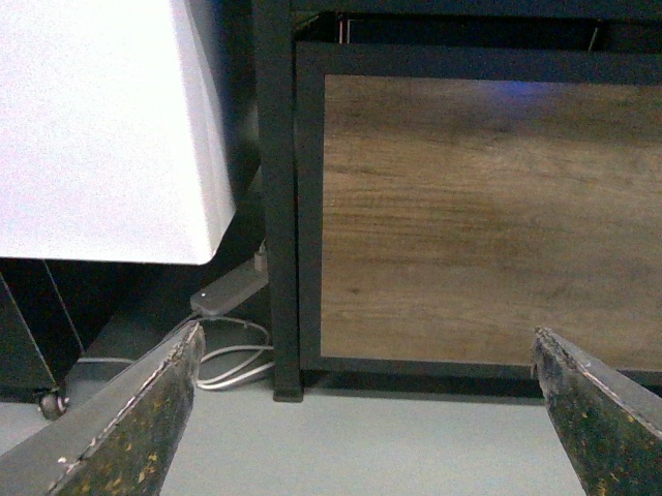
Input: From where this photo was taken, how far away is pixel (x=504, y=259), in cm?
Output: 49.7 centimeters.
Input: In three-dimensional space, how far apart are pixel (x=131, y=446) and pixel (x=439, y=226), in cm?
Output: 43.9 centimeters.
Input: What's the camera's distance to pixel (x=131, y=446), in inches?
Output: 2.8 inches.
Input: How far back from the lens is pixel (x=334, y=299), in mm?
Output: 548 millimeters.
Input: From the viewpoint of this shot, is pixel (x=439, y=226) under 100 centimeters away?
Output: Yes.
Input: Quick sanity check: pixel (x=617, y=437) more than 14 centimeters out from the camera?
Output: No.
